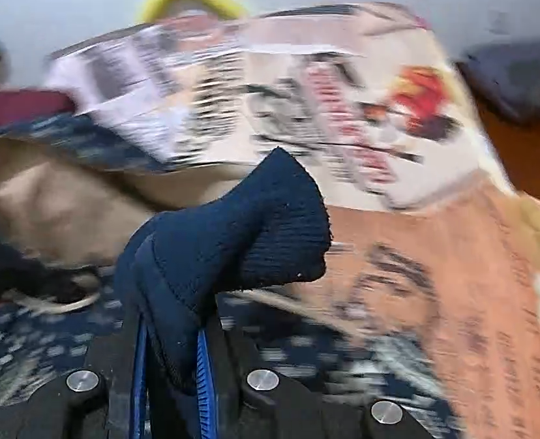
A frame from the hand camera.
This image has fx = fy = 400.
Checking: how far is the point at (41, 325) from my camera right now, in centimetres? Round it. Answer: 36 cm
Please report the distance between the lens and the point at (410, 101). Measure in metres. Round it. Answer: 0.58 m
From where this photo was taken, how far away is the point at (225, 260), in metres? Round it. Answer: 0.11 m
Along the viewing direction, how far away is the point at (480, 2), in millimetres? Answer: 1249 mm
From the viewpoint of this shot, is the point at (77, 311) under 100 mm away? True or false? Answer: false
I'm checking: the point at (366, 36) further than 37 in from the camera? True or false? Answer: false
